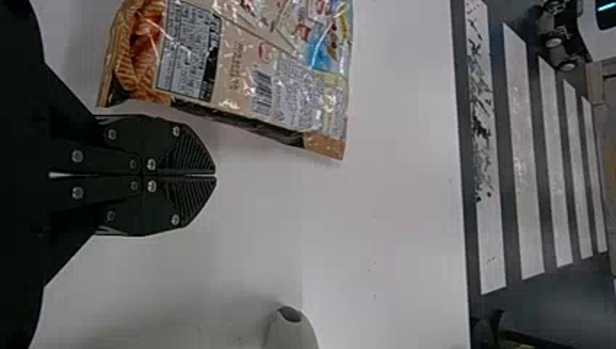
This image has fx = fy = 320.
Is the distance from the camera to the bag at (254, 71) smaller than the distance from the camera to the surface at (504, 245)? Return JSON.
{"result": true}

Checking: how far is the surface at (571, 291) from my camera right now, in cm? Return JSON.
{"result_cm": 333.3}

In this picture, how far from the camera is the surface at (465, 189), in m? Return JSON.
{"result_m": 2.071}

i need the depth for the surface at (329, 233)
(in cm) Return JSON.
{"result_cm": 32.0}

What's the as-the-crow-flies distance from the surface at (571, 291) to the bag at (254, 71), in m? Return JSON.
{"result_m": 4.383}

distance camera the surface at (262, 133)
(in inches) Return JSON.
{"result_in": 10.6}

